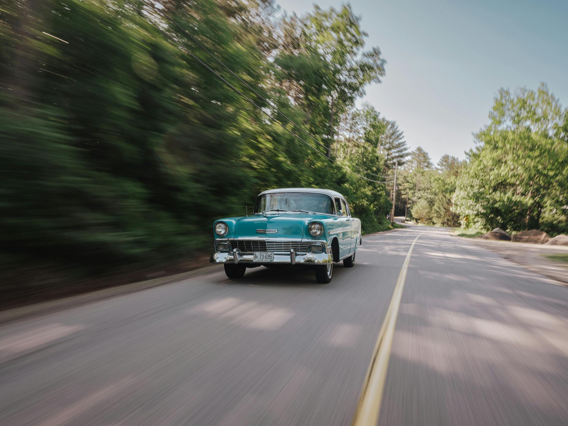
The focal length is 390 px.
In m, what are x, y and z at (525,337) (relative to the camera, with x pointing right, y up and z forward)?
(2.70, -1.39, 4.38)

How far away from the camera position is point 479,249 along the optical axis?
19.2m

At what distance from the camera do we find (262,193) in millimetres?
8570

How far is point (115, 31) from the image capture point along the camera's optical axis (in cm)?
698

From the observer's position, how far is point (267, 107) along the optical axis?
15.3 metres

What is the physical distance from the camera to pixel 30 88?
5790 mm

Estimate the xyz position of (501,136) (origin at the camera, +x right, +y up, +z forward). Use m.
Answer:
(20.97, 7.36, 37.36)

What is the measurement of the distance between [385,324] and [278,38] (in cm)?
2206

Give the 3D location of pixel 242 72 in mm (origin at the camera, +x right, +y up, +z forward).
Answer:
(-1364, 4631, 12705)

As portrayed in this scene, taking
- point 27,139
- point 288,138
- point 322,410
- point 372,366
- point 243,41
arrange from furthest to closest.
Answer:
point 288,138 → point 243,41 → point 27,139 → point 372,366 → point 322,410

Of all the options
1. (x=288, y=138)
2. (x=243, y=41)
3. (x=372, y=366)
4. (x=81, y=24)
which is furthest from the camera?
(x=288, y=138)

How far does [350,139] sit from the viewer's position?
33.9 meters

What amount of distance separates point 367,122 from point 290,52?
1204cm

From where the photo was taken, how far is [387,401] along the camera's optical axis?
268cm

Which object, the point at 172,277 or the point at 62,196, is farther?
the point at 172,277

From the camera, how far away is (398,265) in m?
10.4

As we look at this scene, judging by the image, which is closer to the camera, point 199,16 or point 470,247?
point 199,16

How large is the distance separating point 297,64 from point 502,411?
73.2 ft

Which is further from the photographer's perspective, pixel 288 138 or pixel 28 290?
pixel 288 138

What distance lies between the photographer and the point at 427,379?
3.09 metres

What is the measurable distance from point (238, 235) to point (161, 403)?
4.34 meters

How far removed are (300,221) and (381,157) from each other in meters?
40.7

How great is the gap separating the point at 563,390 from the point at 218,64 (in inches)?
422
